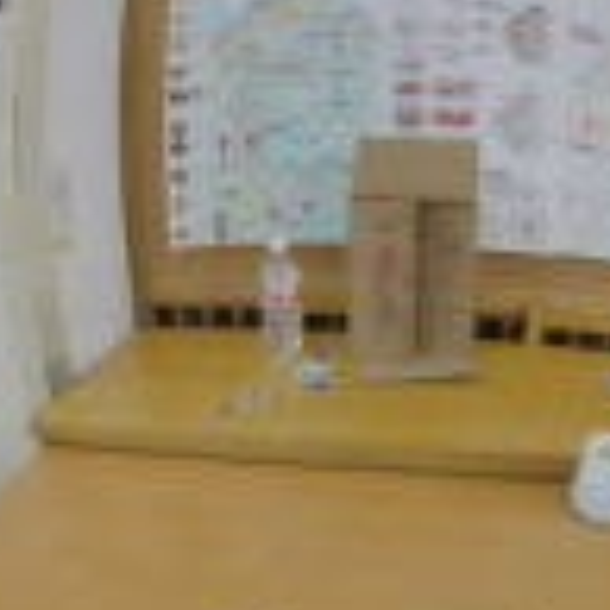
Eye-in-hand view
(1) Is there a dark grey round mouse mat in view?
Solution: No.
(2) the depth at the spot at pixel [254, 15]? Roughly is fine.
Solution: 108 centimetres.
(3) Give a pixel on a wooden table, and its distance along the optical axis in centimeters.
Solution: [267, 594], 53 centimetres
